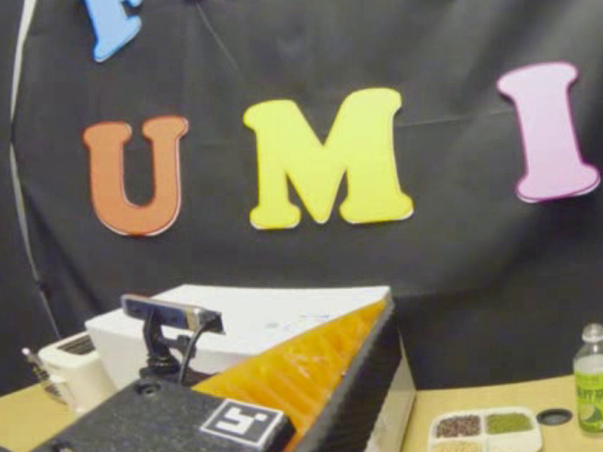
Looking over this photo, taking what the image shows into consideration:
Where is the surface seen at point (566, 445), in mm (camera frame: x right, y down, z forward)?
(325, 393, 526)

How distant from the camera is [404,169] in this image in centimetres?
89.3

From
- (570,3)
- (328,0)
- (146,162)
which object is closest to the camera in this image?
(570,3)

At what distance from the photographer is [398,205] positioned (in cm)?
90.2

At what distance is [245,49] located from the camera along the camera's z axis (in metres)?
0.98

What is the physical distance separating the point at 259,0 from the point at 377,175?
0.54 metres

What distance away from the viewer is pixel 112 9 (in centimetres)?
109.1

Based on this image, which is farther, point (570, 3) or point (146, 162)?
point (146, 162)

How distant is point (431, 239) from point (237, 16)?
0.72 m

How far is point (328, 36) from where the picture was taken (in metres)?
0.92

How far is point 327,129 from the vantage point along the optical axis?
0.94 metres

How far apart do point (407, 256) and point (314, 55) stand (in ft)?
1.72

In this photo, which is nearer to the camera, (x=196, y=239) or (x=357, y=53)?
(x=357, y=53)

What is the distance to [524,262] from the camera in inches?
32.12

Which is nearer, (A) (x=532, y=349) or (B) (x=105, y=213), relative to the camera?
(A) (x=532, y=349)

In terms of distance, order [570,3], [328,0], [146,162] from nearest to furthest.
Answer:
[570,3], [328,0], [146,162]

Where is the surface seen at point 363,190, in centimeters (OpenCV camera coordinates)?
(12.6, -8.1, 92.7)

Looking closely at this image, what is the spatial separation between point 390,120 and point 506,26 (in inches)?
13.01

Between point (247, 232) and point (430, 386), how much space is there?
1.742 feet

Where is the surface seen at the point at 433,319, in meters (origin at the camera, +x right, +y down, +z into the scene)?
(0.251, 0.222, 0.897)

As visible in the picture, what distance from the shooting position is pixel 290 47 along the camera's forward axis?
0.95 meters

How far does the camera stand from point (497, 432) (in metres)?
0.61

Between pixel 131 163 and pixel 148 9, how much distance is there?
441 mm
